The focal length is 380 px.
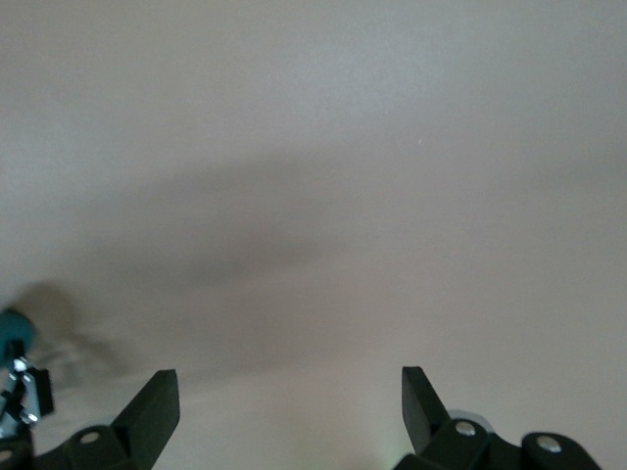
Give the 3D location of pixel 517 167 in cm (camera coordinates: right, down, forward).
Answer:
(25.6, -8.7, 47.8)

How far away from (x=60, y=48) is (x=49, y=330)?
1.229ft

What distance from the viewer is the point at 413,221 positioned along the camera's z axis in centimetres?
49.7

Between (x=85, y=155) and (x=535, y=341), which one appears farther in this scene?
(x=535, y=341)

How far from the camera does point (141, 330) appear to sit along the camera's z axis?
540 mm

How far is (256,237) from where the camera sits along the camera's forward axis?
0.500 meters

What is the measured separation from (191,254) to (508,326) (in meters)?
0.461

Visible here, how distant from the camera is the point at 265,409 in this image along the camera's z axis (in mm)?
586

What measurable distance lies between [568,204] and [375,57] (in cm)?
31.5

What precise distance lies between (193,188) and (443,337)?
405 mm

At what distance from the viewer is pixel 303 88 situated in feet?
1.461

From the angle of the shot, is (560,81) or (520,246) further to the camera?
(520,246)

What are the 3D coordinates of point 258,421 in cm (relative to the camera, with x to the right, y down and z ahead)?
(-9.1, 29.1, 59.2)

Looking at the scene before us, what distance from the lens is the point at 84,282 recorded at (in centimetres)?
51.5

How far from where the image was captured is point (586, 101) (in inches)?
17.87

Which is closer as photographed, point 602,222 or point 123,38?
point 123,38

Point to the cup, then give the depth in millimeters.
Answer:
(13,329), 498 millimeters

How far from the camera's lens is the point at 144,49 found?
16.92 inches
